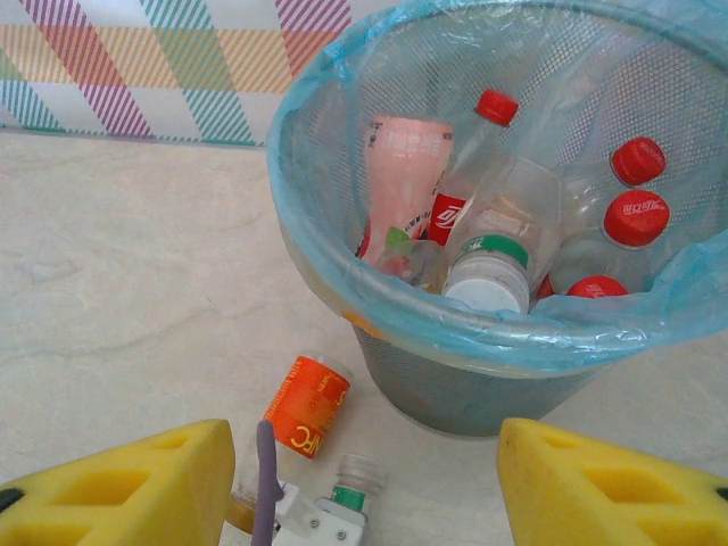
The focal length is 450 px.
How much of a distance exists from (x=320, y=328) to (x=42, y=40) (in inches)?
22.20

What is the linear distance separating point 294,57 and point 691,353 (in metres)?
0.56

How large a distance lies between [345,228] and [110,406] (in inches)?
13.24

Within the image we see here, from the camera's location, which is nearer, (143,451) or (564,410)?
(143,451)

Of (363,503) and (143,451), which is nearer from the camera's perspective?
(143,451)

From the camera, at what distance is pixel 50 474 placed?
2.65 inches

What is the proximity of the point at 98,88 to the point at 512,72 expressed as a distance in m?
0.62

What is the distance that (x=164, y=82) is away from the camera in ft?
2.08

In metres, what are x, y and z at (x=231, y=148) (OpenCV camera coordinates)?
(-0.194, -0.193, 0.681)

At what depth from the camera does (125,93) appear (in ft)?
2.18

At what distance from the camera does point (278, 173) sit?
0.23 m

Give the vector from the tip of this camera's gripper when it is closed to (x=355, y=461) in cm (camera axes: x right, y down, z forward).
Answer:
(-0.4, 13.6, 31.7)

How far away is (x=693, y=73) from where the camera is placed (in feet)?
0.87

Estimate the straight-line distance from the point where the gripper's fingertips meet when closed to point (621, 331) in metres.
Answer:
0.12

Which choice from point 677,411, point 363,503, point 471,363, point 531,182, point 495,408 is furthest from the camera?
point 677,411

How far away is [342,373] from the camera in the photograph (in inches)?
18.31

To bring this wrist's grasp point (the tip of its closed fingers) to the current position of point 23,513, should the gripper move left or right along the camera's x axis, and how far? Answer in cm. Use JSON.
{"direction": "left", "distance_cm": 4.6}

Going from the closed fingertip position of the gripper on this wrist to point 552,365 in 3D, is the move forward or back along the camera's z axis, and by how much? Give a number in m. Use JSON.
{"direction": "forward", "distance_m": 0.087}

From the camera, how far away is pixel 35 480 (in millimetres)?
66

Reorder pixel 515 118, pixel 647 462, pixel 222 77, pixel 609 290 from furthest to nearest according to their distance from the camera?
pixel 222 77, pixel 515 118, pixel 609 290, pixel 647 462

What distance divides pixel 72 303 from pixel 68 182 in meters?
0.23

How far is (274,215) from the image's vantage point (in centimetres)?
59.3

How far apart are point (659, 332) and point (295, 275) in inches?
16.54

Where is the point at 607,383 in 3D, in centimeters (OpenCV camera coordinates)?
(24.5, 10.7, 43.6)

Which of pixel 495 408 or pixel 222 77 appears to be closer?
pixel 495 408

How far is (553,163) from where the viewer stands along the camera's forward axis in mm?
364

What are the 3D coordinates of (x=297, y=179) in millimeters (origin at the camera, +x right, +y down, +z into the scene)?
(-32, -49, 232)
